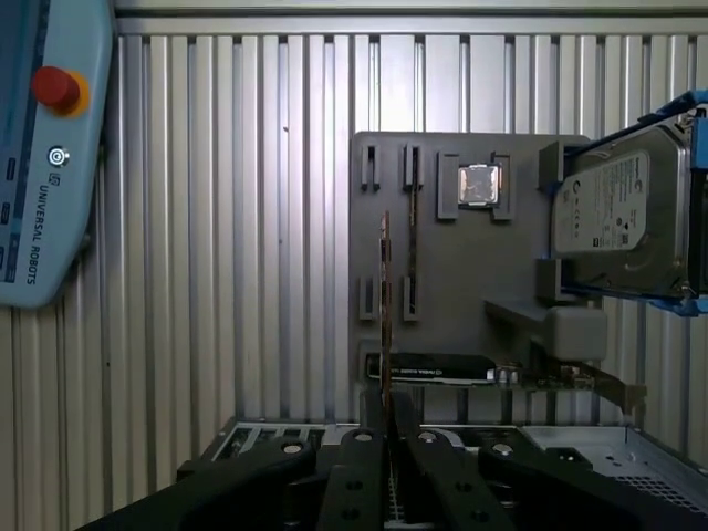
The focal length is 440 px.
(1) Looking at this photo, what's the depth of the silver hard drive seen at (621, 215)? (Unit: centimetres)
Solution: Roughly 27.6 centimetres from the viewpoint.
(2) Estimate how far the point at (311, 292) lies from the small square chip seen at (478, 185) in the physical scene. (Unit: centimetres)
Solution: I'd say 16.8 centimetres.
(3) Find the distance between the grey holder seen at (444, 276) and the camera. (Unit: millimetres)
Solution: Roughly 374 millimetres from the viewpoint.
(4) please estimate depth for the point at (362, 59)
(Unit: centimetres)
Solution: It's about 37.7 centimetres away.
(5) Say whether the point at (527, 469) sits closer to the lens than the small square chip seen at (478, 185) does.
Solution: Yes
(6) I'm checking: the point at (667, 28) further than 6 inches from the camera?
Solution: Yes
